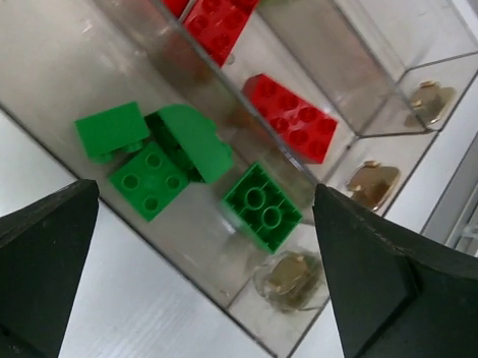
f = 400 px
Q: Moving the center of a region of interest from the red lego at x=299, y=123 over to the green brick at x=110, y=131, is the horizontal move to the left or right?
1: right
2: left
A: 2: left
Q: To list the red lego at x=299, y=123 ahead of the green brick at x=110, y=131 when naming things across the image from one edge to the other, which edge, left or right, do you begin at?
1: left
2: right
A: 2: right
